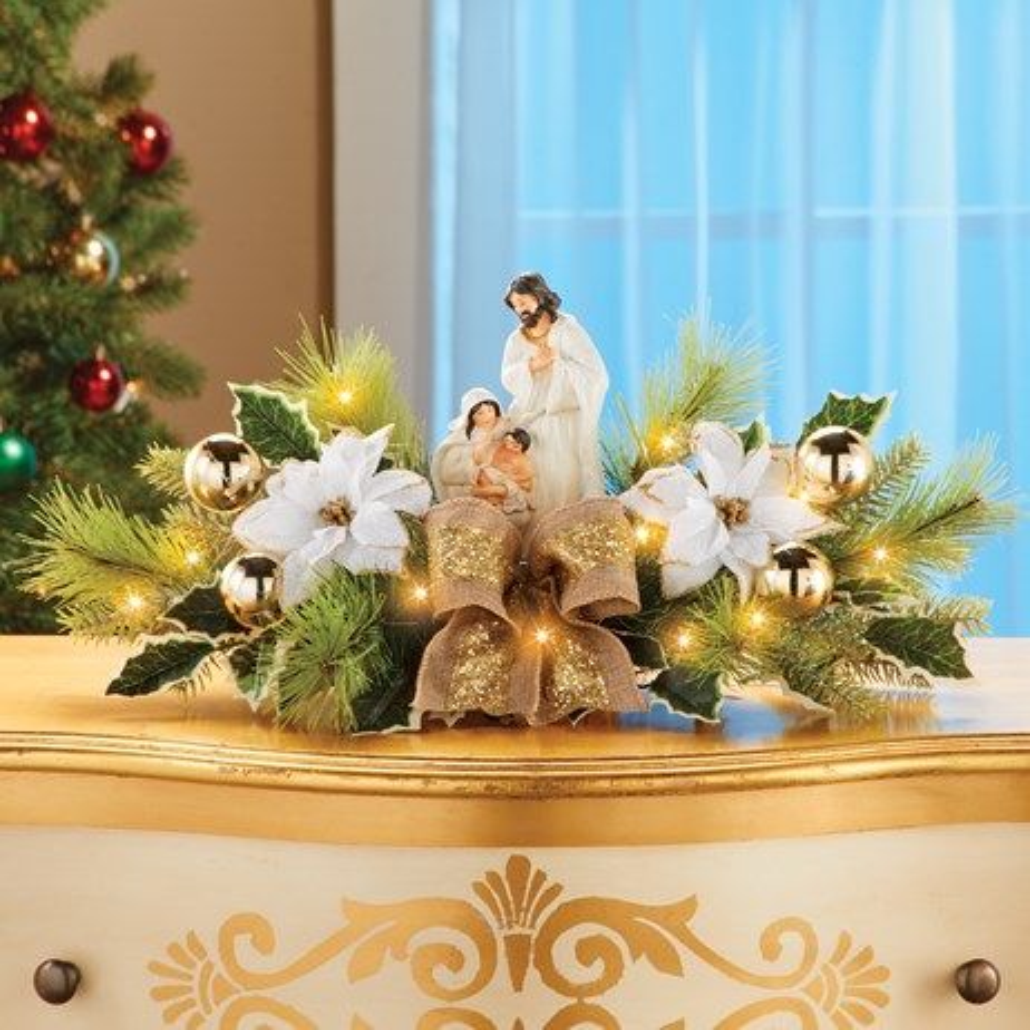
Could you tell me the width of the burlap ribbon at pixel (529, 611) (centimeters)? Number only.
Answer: 14.4
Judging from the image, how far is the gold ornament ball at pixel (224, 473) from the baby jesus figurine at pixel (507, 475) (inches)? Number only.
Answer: 7.0
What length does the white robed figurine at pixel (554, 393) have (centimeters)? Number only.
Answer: 14.3
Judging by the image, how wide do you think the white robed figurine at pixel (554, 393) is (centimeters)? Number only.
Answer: 6.0
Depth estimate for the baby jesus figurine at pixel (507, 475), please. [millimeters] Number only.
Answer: 2151
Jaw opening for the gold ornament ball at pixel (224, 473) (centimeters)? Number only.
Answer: 5.0
